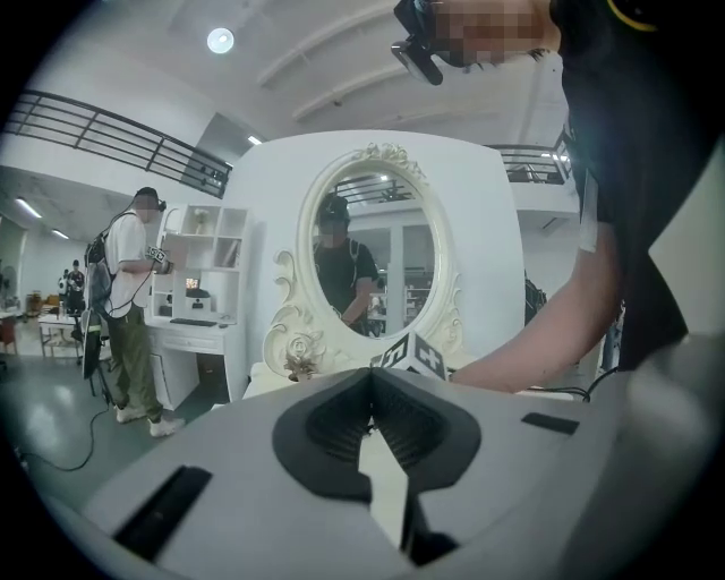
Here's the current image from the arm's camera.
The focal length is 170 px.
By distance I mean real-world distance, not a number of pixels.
point [339, 185] distance from point [247, 216] ... 1.44 meters
viewer distance to point [232, 263] ... 1.37 meters
point [247, 216] depth from viewpoint ... 1.40 meters
depth gap point [279, 220] vs point [450, 322] ... 0.83 meters
depth to point [308, 306] ... 0.40 meters
